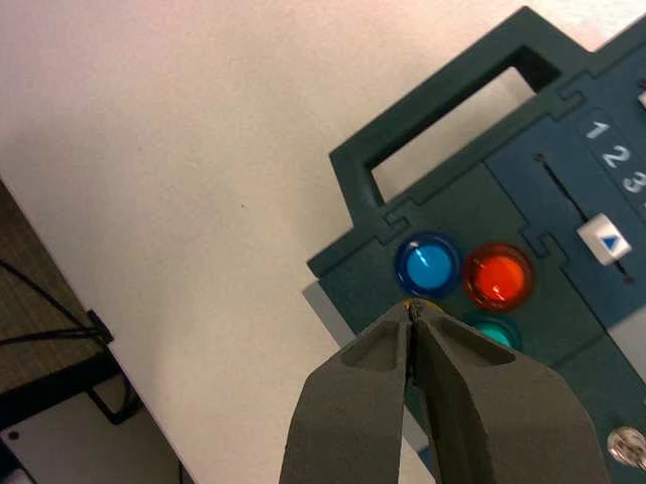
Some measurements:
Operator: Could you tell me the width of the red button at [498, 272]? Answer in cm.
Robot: 3.0 cm
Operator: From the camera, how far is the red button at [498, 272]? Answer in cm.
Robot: 19.3 cm
